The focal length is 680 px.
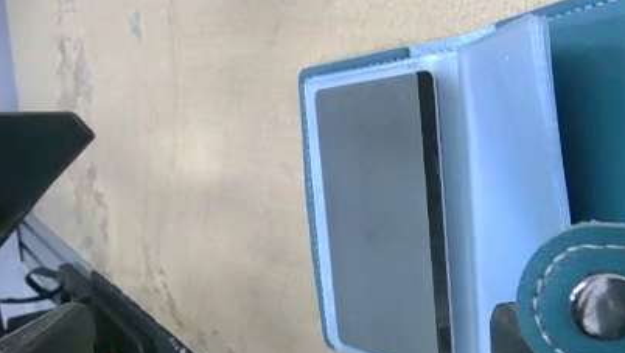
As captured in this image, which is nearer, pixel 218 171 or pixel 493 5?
pixel 493 5

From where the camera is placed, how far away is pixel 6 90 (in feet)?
2.319

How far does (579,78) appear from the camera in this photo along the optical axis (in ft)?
0.411

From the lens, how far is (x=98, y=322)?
483 millimetres

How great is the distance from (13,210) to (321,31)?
0.424ft

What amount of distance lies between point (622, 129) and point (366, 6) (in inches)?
4.58

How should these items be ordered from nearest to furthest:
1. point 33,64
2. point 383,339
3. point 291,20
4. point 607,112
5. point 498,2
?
1. point 607,112
2. point 498,2
3. point 383,339
4. point 291,20
5. point 33,64

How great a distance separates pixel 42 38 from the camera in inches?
21.64

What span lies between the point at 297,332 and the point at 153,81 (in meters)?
0.169

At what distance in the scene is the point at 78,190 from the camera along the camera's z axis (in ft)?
1.734

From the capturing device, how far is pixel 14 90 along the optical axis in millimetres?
711

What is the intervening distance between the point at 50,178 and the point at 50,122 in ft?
0.067

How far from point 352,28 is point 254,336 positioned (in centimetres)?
15.4

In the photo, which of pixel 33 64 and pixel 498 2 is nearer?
pixel 498 2

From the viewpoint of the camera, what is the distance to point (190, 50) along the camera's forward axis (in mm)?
327

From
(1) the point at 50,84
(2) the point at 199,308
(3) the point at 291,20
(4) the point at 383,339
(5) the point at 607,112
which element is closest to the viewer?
(5) the point at 607,112

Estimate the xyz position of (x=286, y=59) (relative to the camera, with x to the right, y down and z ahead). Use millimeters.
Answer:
(-10, -43, 259)

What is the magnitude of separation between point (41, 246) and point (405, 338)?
550 millimetres

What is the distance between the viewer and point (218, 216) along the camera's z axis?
32.5cm

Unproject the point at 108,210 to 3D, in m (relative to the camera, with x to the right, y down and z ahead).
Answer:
(-0.144, 0.025, 0.472)

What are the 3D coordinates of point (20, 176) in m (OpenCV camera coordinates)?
(-0.106, 0.000, 0.244)

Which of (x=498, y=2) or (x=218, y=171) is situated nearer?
(x=498, y=2)

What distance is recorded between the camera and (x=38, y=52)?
57.0 cm
